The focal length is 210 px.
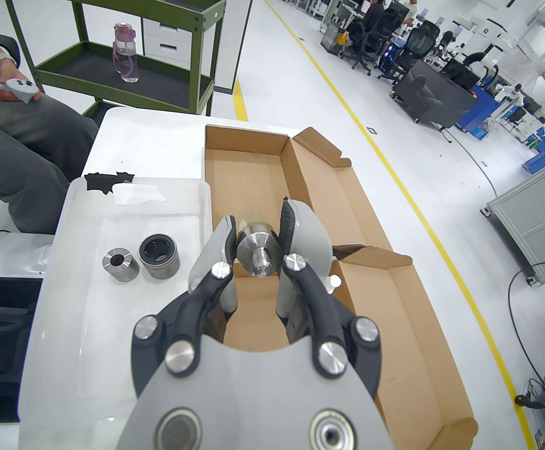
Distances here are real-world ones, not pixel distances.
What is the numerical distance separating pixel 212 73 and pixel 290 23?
440.6 centimetres

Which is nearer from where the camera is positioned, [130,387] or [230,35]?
[130,387]

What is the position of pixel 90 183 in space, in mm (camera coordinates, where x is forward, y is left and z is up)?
(299, 265, 51)

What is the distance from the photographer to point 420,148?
8.191 feet

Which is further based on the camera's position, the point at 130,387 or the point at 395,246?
the point at 395,246

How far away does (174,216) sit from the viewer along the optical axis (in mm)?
403

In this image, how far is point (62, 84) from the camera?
2.395 ft

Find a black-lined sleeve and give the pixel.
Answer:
(159, 256)

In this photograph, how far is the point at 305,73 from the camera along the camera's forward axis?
8.597 ft

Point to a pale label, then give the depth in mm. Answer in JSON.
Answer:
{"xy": [138, 193], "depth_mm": 337}

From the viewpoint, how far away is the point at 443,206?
190.5cm

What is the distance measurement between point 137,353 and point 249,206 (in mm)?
403

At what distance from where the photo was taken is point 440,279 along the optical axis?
4.495 feet

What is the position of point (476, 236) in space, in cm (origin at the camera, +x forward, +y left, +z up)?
(184.8, -207.9, -18.7)

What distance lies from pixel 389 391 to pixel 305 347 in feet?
1.189

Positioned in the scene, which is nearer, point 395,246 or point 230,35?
point 395,246

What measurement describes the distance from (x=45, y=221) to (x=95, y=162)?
30.3 cm

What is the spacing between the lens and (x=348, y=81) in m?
2.993

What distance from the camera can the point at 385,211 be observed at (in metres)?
1.565

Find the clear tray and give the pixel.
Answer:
[127, 221]
